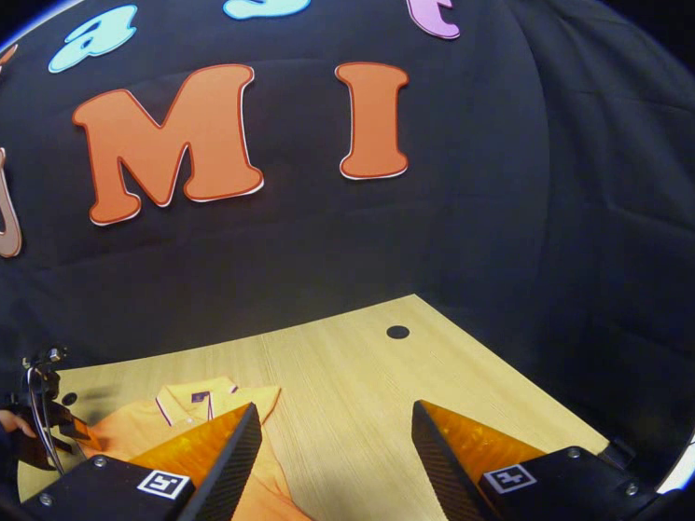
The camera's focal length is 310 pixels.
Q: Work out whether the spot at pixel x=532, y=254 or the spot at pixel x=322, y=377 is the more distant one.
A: the spot at pixel x=532, y=254
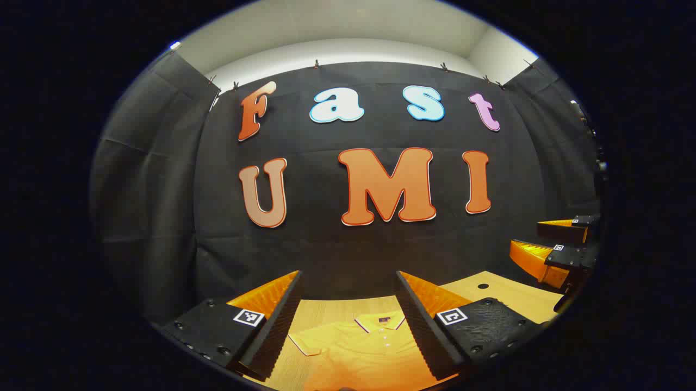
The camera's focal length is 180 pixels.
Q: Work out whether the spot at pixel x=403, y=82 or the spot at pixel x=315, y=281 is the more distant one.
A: the spot at pixel x=403, y=82
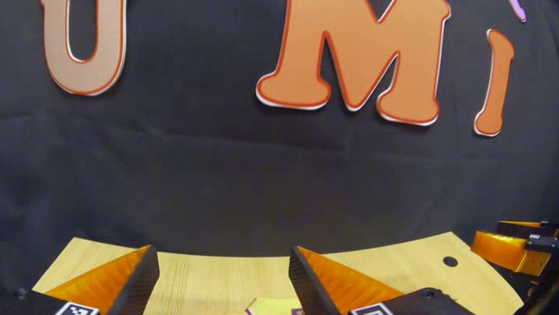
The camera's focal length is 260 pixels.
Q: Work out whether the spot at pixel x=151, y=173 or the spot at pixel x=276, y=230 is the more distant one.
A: the spot at pixel x=276, y=230
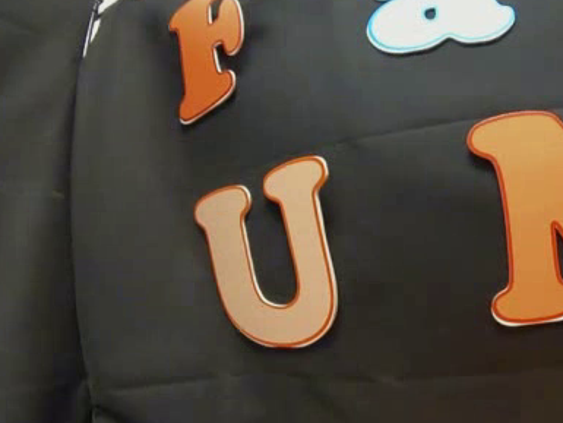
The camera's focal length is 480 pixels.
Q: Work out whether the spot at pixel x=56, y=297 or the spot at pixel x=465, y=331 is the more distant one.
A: the spot at pixel x=56, y=297
